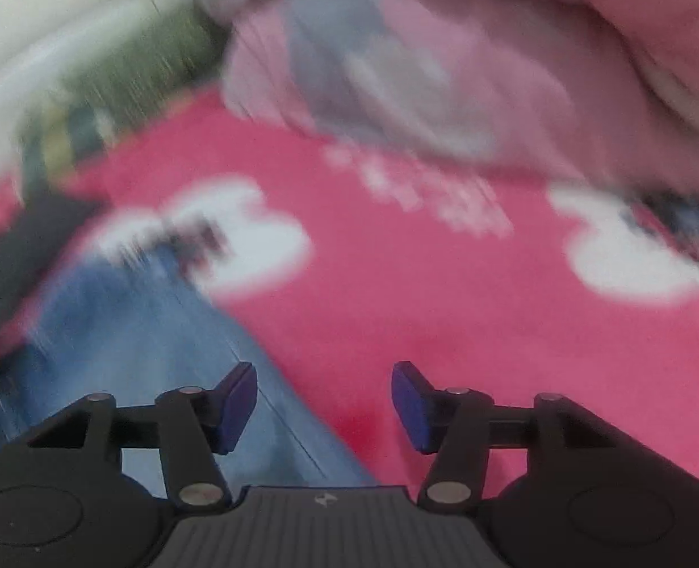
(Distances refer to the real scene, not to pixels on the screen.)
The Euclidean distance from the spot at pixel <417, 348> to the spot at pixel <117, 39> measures 32.7 in.
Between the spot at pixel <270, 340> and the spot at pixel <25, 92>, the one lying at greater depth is the spot at pixel <25, 92>.
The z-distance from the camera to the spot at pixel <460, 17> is 10.1 in.
